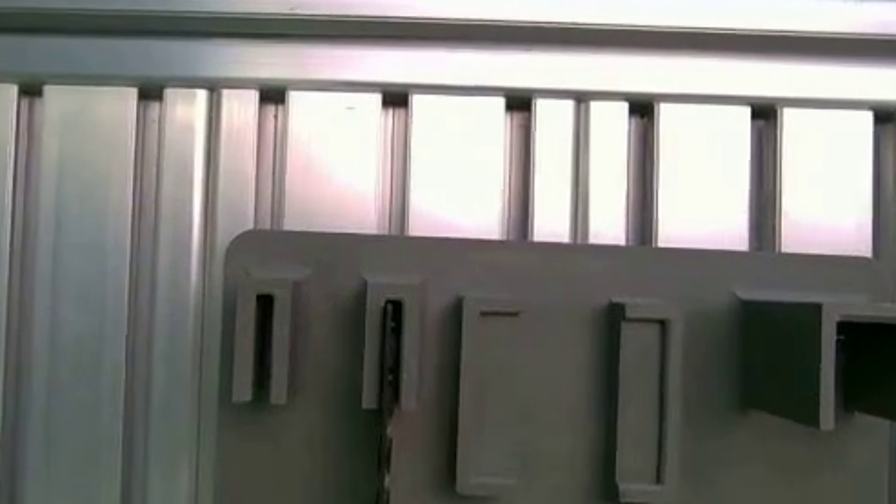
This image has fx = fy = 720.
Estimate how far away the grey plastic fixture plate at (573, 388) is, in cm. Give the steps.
True span ≈ 20.9 cm
Edges: (218, 450), (888, 480)
Span in the image = √((888 − 218)² + (480 − 450)²) = 671 px
Depth = focal length × true span ÷ span in the image = 720 × 20.9 ÷ 671 = 22.4 cm
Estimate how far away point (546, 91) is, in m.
0.232
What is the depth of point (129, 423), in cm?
22.9
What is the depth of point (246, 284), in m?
0.202
